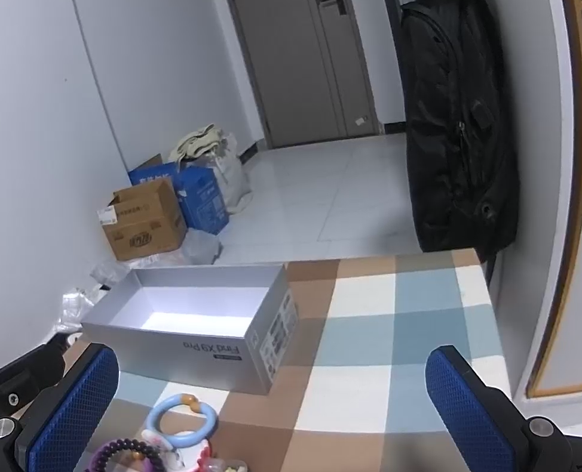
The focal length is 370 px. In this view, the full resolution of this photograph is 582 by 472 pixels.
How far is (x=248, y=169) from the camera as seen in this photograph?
7.794ft

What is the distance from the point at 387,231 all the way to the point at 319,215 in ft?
1.100

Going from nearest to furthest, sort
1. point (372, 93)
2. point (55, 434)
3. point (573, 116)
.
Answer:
point (55, 434) < point (573, 116) < point (372, 93)

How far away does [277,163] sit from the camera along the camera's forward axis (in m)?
2.346

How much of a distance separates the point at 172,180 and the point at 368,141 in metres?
1.479

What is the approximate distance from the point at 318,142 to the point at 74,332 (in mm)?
2090

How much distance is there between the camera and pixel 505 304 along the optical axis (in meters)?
0.578

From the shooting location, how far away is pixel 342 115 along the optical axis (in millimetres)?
2474

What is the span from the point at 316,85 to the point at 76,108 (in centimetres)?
170.1

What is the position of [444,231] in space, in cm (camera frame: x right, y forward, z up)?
(23.3, 52.8, 0.7)

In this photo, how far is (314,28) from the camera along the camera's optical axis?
7.224ft

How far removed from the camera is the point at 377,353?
0.916 ft

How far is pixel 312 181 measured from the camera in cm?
192.9

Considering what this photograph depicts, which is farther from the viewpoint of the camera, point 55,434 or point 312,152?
point 312,152

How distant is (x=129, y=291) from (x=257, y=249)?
1029mm

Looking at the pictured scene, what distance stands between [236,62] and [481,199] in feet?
7.827

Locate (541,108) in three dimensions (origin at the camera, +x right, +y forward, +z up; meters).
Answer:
(0.281, 0.324, 0.142)

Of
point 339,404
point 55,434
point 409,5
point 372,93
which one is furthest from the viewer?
point 372,93

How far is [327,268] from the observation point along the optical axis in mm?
409

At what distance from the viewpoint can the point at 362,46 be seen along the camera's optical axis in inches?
86.25

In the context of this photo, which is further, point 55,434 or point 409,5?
point 409,5

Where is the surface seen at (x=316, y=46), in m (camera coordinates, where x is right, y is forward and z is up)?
(0.183, 2.267, 1.289)

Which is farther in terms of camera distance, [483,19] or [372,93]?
[372,93]
